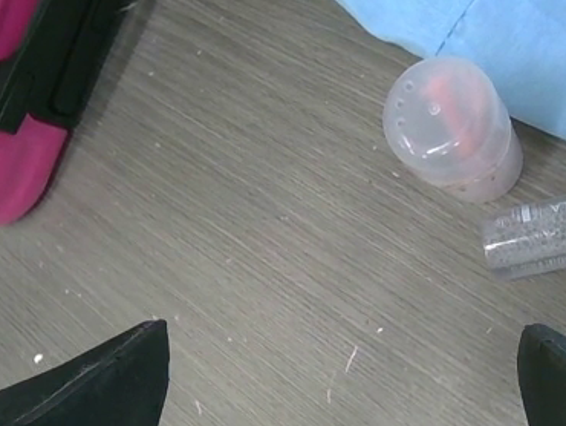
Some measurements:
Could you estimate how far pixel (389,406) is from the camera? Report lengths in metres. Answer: 0.331 metres.
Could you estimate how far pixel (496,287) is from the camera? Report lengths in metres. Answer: 0.313 metres.
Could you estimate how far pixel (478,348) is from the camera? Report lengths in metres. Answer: 0.312 metres.
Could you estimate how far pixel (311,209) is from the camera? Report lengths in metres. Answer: 0.375 metres.
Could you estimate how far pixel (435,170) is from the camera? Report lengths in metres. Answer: 0.250 metres.
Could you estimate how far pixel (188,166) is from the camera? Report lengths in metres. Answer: 0.425 metres.
